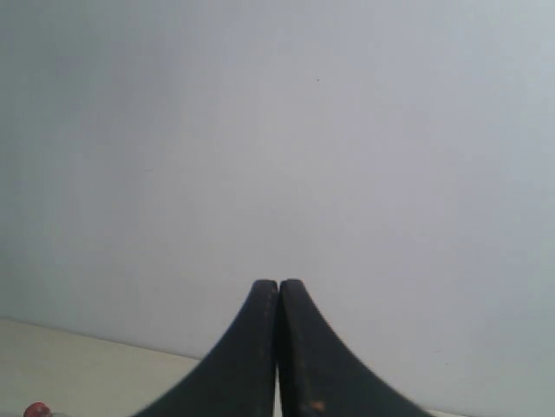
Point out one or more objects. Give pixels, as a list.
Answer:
- small red cap (37, 408)

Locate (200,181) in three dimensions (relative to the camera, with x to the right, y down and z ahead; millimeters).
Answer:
(-134, -17, 761)

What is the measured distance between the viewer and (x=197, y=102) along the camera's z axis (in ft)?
2.417

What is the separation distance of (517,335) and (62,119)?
864 millimetres

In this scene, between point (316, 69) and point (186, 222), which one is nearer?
point (316, 69)

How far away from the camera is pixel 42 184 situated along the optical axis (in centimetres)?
86.2

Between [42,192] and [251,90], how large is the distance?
48.8 centimetres

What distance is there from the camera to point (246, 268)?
30.04 inches

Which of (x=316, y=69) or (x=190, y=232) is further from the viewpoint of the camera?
(x=190, y=232)

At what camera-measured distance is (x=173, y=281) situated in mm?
813

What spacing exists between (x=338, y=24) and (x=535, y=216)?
39.7cm

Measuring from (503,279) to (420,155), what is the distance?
219 millimetres

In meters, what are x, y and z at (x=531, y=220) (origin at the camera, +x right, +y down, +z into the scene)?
(0.362, 0.042, 0.613)

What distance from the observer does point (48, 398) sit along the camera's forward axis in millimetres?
688

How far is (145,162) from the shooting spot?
2.581 feet

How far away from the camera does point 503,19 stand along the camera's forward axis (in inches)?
22.83

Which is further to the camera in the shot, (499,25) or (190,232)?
(190,232)

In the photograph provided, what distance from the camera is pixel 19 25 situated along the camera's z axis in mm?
814
